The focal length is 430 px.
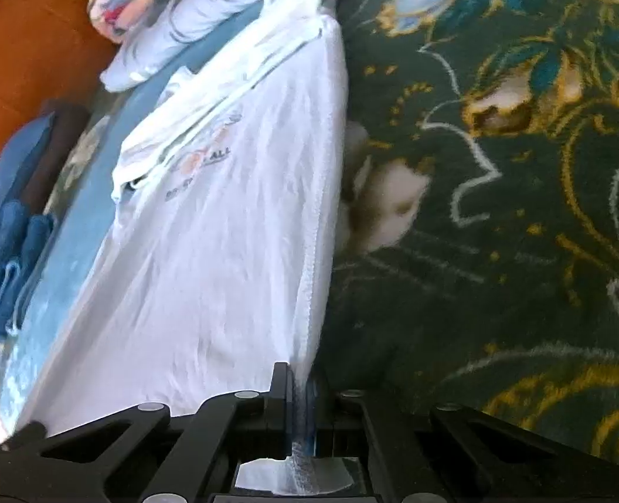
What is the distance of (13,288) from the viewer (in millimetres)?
665

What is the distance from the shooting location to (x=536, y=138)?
0.533 ft

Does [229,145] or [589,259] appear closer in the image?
[589,259]

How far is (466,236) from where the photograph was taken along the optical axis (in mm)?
168

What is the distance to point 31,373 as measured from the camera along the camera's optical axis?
0.51 meters

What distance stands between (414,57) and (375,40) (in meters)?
0.06

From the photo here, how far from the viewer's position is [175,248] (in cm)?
27.2

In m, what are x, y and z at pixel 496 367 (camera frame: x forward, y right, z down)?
(0.136, 0.064, 0.038)

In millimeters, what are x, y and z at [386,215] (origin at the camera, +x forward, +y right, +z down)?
(203, 36, -17)

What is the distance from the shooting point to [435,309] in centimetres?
16.3

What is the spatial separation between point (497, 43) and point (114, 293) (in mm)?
307

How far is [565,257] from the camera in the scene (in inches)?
5.26

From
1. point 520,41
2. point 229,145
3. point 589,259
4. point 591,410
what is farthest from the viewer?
point 229,145

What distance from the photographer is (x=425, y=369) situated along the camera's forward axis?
0.15 meters

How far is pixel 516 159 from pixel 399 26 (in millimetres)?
160

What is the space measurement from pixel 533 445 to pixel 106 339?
28.6 cm

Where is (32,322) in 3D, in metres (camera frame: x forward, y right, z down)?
(0.605, -0.449, 0.110)

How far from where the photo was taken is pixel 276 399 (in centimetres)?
10.1

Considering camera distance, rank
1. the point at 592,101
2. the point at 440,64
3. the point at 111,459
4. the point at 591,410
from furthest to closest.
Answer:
the point at 440,64, the point at 592,101, the point at 591,410, the point at 111,459

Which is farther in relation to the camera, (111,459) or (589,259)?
(589,259)

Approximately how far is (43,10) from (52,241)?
0.97 meters

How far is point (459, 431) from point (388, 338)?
3.74 inches

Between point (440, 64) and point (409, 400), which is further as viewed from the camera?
point (440, 64)
